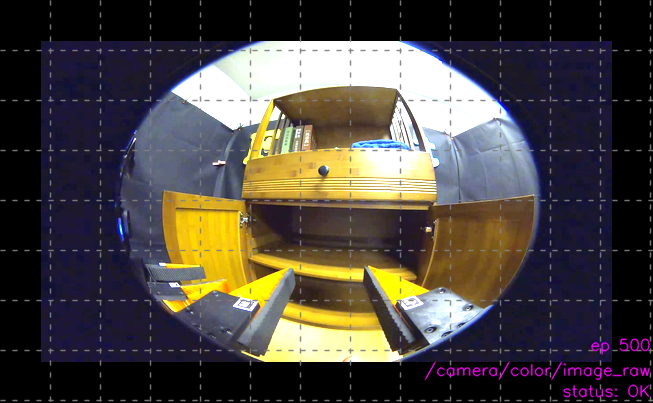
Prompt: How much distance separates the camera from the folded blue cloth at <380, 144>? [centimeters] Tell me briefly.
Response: 38.6 centimetres.

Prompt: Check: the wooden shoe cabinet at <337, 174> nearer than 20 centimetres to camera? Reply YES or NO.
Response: NO

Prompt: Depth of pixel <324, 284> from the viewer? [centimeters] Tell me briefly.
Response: 70.3 centimetres or so.

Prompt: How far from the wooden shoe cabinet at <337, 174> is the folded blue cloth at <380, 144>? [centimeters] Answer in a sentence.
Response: I'd say 20.4 centimetres.

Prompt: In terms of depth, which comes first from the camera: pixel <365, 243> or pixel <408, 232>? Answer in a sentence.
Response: The closer one is pixel <408, 232>.

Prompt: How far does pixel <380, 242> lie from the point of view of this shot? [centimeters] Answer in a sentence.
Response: The camera is 64.9 centimetres from pixel <380, 242>.

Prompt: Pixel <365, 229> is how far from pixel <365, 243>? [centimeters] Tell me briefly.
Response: Estimated: 8.0 centimetres.

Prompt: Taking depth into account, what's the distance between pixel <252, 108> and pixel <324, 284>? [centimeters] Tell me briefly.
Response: Approximately 179.0 centimetres.

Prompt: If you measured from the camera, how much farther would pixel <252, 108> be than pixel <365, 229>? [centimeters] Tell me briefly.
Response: by 30.6 centimetres

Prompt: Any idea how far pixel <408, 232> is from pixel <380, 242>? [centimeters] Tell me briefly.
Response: Just about 21.1 centimetres.

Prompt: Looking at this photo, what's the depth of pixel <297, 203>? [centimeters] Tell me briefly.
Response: Roughly 34.7 centimetres.

